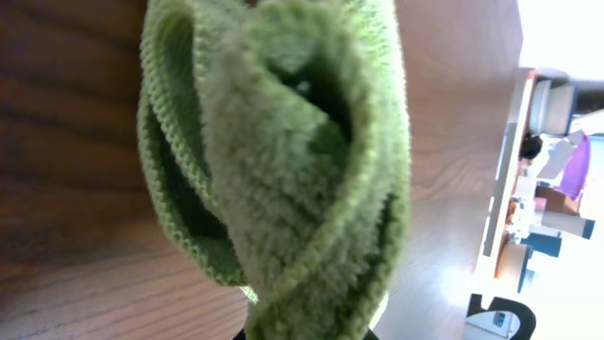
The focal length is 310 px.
Input: Compare the surface at (497,59) with the surface at (90,119): which one is closer to the camera?
Output: The nearer one is the surface at (90,119).
Input: Seen from the camera, which is farther off, the surface at (122,37) or the surface at (550,59)?
Output: It would be the surface at (550,59).
Input: Is the distance from the camera to the surface at (547,28) smaller than the distance from the camera to the surface at (43,209)? (Y/N)
Output: N
Input: How far into the scene is the cloth at (293,161), counting from the camera (inches)?
Output: 2.6 in from the camera.
Input: What is the distance between the camera and the surface at (528,76) (inches)?
Output: Roughly 38.1 in from the viewpoint.
